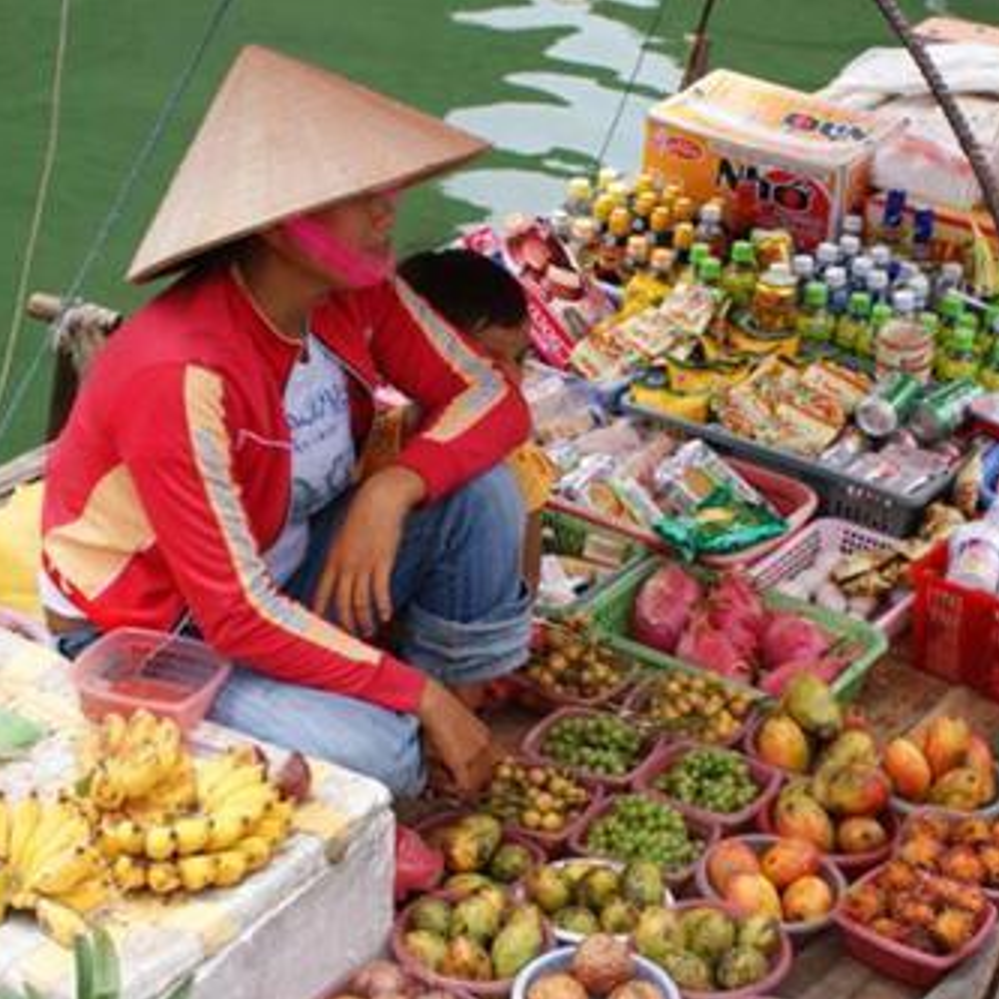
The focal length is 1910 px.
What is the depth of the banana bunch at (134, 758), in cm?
272.5
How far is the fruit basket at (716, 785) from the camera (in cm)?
340.8
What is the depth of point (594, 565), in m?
4.191
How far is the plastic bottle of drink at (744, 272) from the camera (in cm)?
488.3
